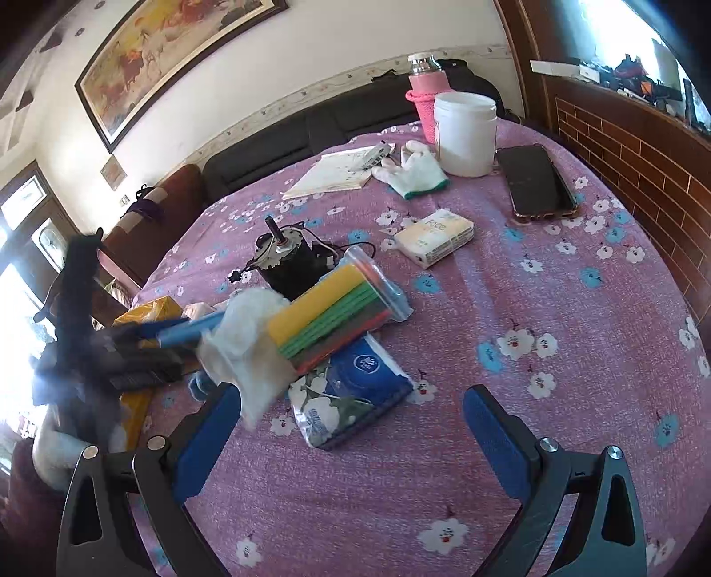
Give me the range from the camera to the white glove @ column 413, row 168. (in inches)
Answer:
approximately 12.7in
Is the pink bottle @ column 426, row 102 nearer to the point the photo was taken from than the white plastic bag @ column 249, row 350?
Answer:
no
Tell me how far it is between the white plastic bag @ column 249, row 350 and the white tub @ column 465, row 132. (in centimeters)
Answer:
approximately 33.8cm
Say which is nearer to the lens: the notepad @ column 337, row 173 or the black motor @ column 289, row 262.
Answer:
the black motor
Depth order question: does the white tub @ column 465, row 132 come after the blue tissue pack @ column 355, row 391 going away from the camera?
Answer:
yes
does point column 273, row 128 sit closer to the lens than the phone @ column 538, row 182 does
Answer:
no
